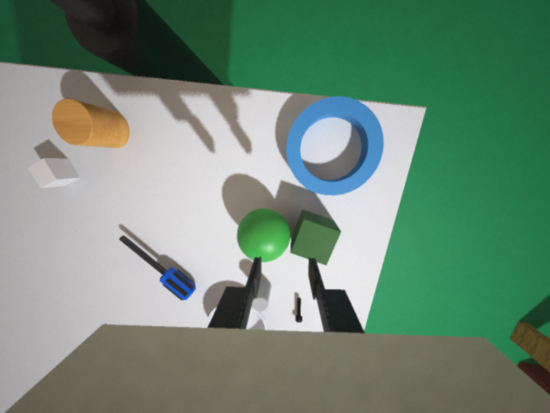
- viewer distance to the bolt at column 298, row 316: 11.8 in
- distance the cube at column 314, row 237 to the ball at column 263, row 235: 2.4 in
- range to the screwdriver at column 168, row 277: 11.4 in
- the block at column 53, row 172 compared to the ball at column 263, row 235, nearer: The ball
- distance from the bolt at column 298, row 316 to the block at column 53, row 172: 15.5 in
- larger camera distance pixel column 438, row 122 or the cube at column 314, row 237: Pixel column 438, row 122
